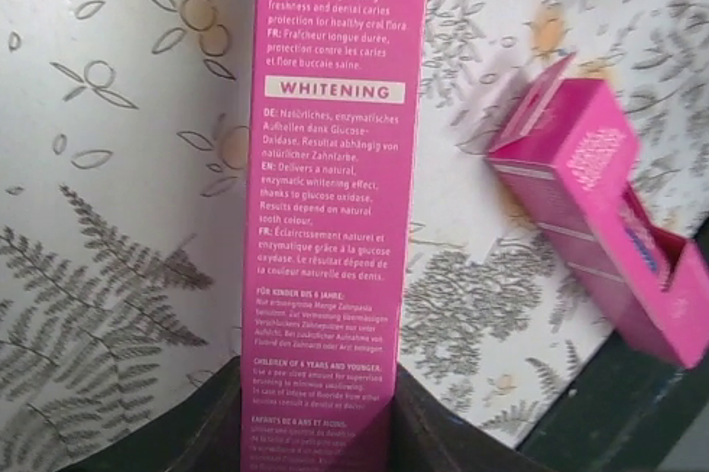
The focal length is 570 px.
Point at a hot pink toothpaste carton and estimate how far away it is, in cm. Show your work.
Pixel: (333, 196)
Edges: (247, 218), (407, 227)
Size in the image = √((407 − 247)² + (227 − 218)²) = 160 px
Real size ≈ 3.2 cm
Depth = focal length × real size / size in the image = 570 × 3.2 / 160 = 11.4 cm
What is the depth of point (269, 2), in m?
0.11
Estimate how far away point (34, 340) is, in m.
0.15
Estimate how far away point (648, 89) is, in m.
0.25
